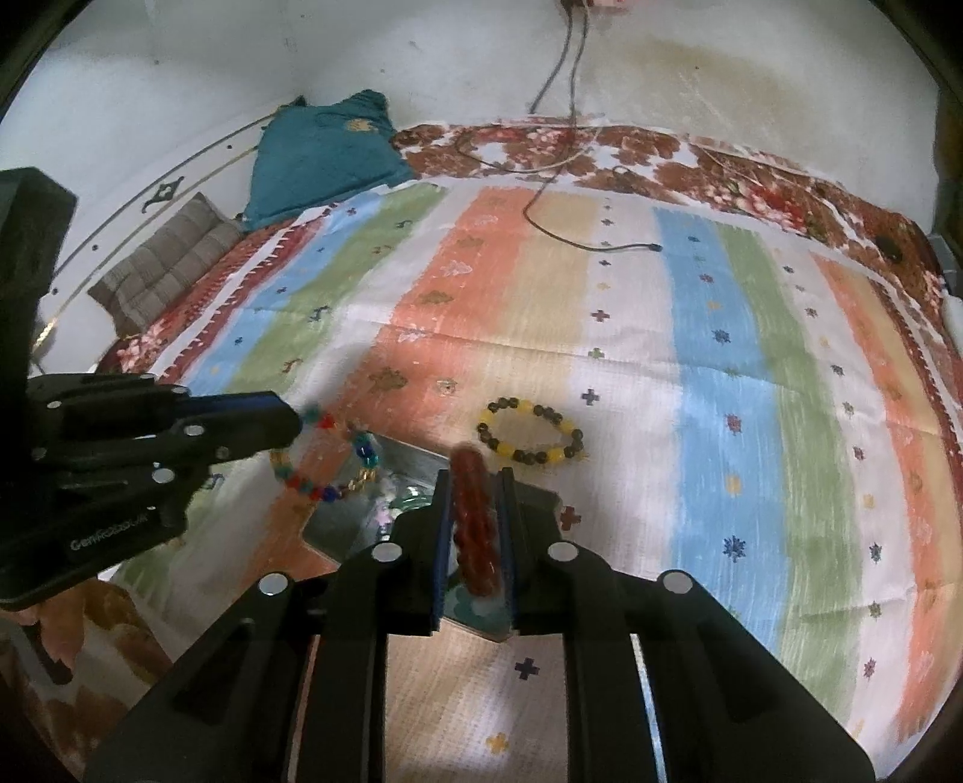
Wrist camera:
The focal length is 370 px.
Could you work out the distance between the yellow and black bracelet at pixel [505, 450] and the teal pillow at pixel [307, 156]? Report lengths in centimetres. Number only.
85.6
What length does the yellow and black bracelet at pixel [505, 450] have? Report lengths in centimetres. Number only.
9.1
